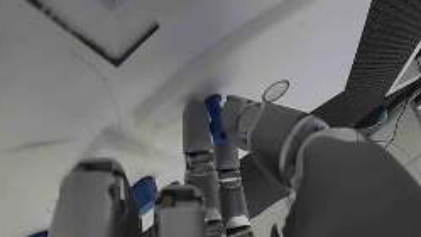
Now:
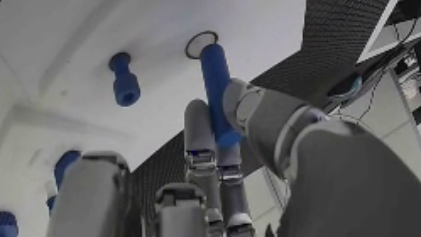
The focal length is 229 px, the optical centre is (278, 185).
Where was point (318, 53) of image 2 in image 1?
[358, 92]
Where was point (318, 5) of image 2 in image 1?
[364, 55]
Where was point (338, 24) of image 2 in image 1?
[376, 67]
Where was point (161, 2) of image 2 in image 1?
[258, 56]
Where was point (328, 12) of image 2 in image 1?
[370, 59]
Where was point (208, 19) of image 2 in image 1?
[287, 71]
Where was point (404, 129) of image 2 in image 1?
out of view
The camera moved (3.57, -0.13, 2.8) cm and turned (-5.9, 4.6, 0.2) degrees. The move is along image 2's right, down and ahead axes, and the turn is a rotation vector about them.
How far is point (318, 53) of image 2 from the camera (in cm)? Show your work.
Match in image 1: (358, 92)
Lens distortion: too large to triangulate
Depth ~ 29.0 cm
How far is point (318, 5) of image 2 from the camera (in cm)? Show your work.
Match in image 1: (364, 55)
Lens distortion: too large to triangulate
Depth ~ 17.8 cm
